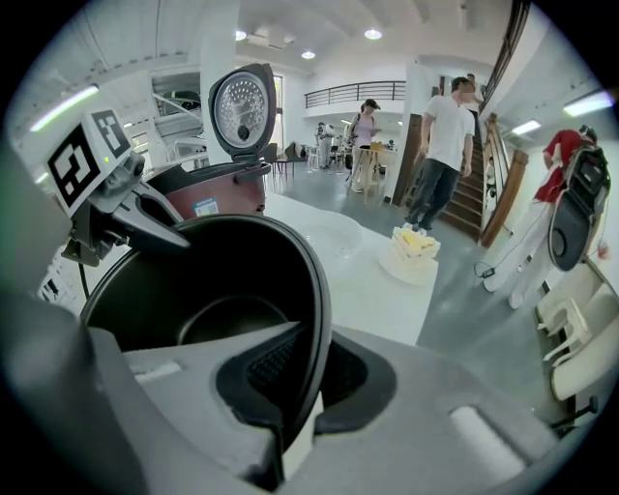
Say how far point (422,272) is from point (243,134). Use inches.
24.3

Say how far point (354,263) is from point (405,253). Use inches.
4.3

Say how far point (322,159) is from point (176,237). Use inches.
189.5

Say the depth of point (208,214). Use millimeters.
242

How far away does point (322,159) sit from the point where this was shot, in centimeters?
407.3

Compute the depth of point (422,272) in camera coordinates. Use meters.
0.273

